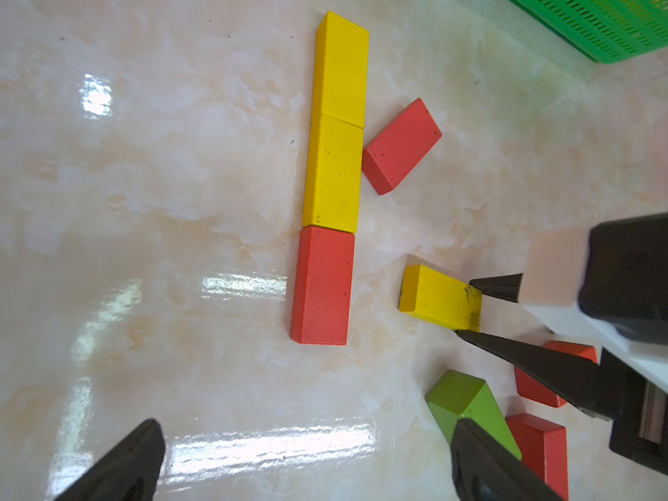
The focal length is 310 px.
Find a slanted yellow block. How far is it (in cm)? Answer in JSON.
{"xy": [439, 298], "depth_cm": 19.9}
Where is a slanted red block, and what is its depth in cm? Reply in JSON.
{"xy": [536, 393], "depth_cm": 23.6}
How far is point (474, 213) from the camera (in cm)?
23.8
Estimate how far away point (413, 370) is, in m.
0.21
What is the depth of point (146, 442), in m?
0.09
